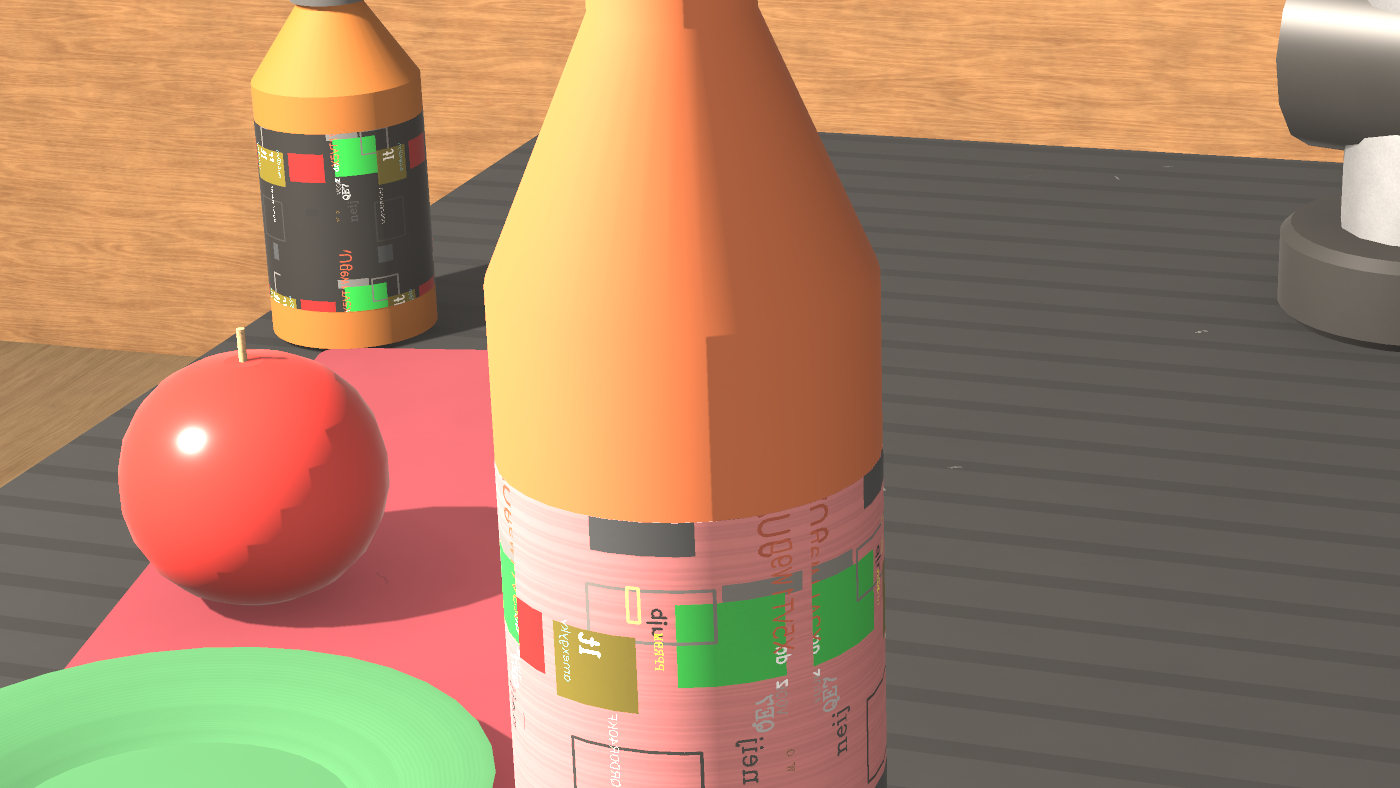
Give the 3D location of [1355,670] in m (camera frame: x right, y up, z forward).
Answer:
(0.185, -0.078, 0.777)

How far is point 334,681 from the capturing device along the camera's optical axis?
758 mm

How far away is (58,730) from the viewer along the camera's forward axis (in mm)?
743

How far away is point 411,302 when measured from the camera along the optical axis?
41.94 inches

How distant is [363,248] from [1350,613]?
1.360 feet

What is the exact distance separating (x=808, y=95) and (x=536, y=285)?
298.8cm

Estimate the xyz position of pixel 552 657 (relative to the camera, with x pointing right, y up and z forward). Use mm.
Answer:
(-28, -50, 526)

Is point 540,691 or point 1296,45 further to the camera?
point 1296,45

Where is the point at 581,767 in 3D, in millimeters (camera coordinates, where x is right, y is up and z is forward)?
(-23, -72, 530)

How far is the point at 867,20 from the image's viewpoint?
11.179ft

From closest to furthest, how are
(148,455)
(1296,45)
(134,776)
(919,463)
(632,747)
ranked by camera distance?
(632,747) < (134,776) < (148,455) < (919,463) < (1296,45)

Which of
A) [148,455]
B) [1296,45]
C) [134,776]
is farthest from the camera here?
[1296,45]

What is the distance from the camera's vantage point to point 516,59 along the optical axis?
11.727ft

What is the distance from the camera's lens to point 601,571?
1.679ft

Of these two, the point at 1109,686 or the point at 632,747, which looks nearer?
the point at 632,747

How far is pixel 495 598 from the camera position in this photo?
83.8 cm

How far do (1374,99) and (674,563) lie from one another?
0.58 metres

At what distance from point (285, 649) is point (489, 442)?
20.0 centimetres

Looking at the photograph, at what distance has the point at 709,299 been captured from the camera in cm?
49.2

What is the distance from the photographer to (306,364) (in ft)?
2.72

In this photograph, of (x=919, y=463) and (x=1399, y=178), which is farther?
(x=1399, y=178)

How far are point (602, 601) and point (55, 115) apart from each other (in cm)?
345.0

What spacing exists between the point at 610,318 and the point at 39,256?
139.58 inches
